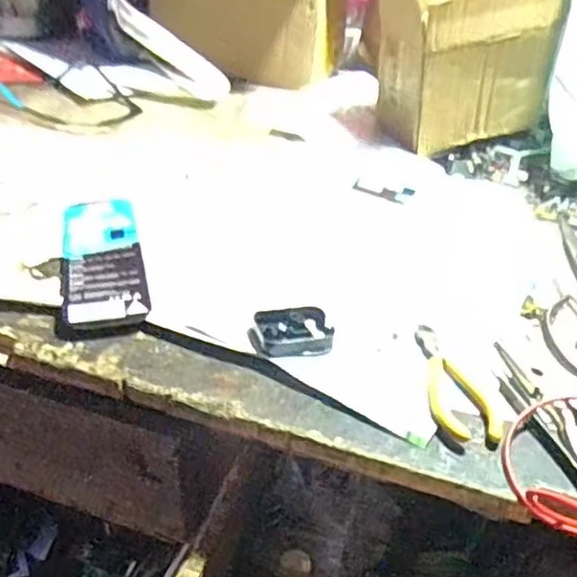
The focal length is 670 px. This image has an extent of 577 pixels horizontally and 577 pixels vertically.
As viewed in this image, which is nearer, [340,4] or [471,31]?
[471,31]

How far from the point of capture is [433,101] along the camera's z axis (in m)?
0.632

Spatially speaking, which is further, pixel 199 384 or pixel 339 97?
pixel 339 97

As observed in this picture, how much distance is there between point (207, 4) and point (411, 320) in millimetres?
448

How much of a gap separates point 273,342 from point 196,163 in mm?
282

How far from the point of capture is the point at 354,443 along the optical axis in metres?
0.379

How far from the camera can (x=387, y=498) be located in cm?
47.5

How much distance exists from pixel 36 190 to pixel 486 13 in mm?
422

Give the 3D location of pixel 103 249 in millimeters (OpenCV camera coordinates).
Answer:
(-142, -30, 521)

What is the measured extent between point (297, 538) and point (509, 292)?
23.7 centimetres

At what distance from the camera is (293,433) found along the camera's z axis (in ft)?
1.266

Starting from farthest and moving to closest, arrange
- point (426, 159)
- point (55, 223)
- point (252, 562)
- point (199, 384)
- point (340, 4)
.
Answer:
1. point (340, 4)
2. point (426, 159)
3. point (55, 223)
4. point (252, 562)
5. point (199, 384)

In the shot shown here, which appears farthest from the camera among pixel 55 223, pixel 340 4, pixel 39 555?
pixel 39 555

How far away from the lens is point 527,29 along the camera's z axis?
2.053 ft

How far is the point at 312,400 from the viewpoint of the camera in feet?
1.331

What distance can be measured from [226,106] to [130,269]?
322mm

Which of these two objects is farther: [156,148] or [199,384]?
[156,148]

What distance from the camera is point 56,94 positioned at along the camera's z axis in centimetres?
74.5

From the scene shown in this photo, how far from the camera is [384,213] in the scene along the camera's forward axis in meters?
0.584

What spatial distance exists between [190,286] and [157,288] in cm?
2.3

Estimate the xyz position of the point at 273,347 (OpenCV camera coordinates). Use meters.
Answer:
(-0.010, 0.038, 0.425)

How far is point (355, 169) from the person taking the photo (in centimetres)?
64.3

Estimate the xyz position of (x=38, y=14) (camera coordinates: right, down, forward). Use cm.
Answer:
(-31.6, -34.5, 87.8)
